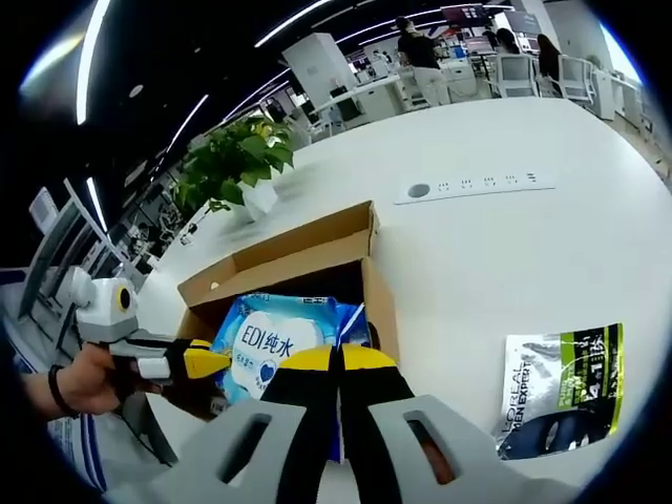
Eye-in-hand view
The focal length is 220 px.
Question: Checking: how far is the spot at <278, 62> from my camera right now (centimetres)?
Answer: 401.7 centimetres

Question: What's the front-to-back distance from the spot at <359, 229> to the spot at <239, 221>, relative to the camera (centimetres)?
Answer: 37.5 centimetres

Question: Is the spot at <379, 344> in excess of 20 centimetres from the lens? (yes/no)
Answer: no

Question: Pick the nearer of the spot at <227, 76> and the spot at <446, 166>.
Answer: the spot at <446, 166>

